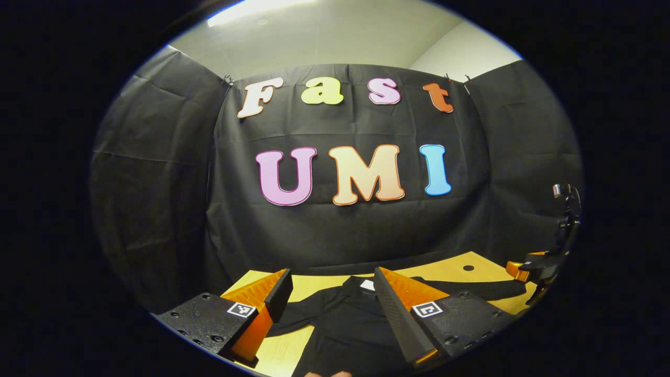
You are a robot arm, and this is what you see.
[request] What is the distance between the camera and the point at column 281, row 99?
[reply] Maybe 71.5cm.
[request] What is the distance between the camera and the point at column 249, row 259?
[reply] Maybe 75.0cm.
[request] What is the distance between the camera and the point at column 358, row 238?
[reply] Maybe 72.2cm.
[request] What is the distance between the camera and the point at column 348, row 237?
[reply] Maybe 72.3cm.
[request] What is the distance between the camera and the point at column 269, row 239?
[reply] Maybe 73.6cm.
[request] What is the distance between the camera and the point at column 360, row 288?
[reply] Maybe 40.2cm.
[request] What's the range from the camera to the point at column 410, row 180?
[reply] 70.2cm, roughly.
[request] how far between the point at column 269, row 239 and the point at column 249, row 259
[reply] approx 21.3cm
